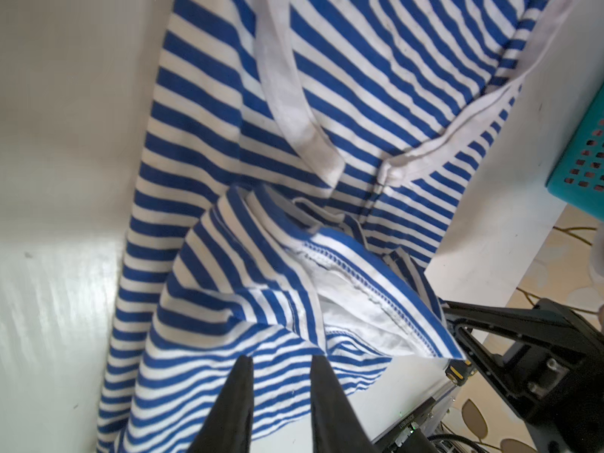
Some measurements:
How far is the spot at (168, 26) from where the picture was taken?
0.072 meters
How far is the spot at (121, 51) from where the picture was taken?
0.072 meters
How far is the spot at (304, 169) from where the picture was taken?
0.119 meters
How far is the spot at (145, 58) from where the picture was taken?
0.076 meters
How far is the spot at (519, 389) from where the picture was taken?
0.201 meters
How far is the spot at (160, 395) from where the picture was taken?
0.107 meters
